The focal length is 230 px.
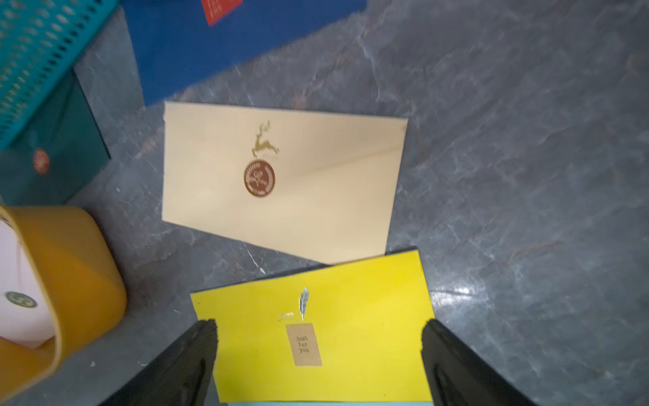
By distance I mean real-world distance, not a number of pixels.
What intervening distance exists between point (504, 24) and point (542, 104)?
0.05m

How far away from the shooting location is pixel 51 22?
0.654 ft

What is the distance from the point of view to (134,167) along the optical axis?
0.789 feet

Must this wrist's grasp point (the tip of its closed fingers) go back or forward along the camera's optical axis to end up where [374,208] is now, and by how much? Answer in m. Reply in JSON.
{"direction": "forward", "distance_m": 0.076}

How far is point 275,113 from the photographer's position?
0.19 meters

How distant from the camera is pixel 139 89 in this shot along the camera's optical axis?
8.94 inches

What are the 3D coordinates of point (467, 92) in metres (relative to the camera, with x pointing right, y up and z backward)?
(0.097, 0.066, -0.146)

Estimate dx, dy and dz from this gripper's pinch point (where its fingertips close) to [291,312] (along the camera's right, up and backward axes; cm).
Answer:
(-2.5, -4.1, -10.6)

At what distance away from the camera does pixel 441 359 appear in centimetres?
8.1

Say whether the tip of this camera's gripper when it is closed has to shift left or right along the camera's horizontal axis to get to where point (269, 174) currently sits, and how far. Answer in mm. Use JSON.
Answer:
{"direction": "left", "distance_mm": 42}

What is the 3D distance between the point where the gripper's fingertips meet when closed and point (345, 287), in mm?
92

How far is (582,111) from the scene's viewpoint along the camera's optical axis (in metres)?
0.13

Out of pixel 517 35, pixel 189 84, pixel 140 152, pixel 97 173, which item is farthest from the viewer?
pixel 97 173

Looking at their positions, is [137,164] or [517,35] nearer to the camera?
[517,35]

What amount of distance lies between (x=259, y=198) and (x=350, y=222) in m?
0.08

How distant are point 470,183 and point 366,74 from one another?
3.95 inches

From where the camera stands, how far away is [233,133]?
20.0 cm

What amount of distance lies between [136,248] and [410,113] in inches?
11.91

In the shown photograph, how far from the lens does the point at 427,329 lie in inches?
3.62

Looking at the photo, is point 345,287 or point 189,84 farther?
point 189,84

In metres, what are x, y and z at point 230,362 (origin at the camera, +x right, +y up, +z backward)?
(-0.088, -0.151, -0.228)

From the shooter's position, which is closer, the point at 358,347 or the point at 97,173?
the point at 358,347

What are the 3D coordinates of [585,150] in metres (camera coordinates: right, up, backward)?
(0.156, 0.028, -0.132)

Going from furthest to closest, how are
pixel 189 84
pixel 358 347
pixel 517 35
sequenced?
pixel 189 84, pixel 358 347, pixel 517 35

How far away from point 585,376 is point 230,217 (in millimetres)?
274

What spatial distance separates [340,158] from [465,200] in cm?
9.0

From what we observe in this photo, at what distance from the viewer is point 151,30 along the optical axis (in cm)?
21.4
